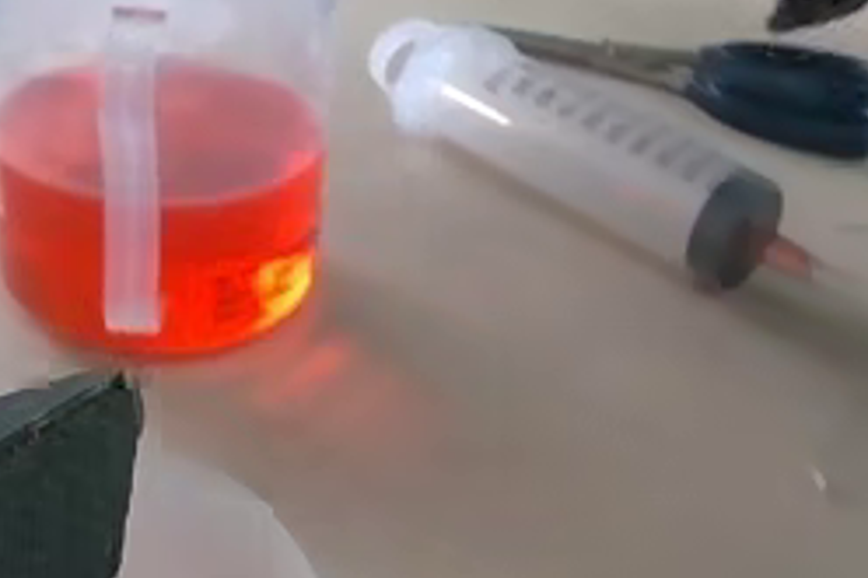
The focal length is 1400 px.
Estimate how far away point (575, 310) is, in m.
0.37
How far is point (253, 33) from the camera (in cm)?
31.1
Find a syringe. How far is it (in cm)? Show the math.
Location: (540, 124)
Edges: (377, 42), (815, 269)
Apparent size = sqrt((815 - 377)**2 + (269 - 42)**2) = 493 px
Real size ~ 16.2 cm
Depth = focal length * real size / apparent size = 1400 * 16.2 / 493 = 46.0 cm
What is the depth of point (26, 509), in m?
0.08
